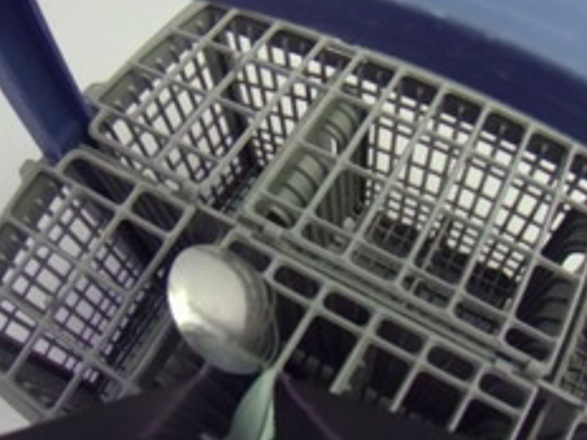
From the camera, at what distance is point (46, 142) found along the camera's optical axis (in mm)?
159

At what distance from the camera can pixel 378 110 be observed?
0.552ft

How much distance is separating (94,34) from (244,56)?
23.4 centimetres

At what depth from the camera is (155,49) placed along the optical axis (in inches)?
7.25

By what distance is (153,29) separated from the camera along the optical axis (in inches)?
14.15

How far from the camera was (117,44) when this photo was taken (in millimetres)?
357

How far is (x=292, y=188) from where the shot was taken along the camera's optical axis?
157 millimetres

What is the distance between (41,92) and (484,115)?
0.409 feet

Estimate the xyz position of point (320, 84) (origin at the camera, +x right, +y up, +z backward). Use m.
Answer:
(0.008, 0.041, -0.171)

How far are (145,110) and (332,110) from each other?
5.9 centimetres

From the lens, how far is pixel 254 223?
0.143 m

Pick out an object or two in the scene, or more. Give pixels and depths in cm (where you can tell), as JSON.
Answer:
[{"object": "blue handle", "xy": [474, 18]}, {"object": "cutlery basket", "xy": [41, 294]}, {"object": "spoon", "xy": [216, 307], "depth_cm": 12.5}]

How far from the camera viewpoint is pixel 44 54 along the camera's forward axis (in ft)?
0.446

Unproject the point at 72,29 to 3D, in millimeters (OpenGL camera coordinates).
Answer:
(-154, 137, -370)
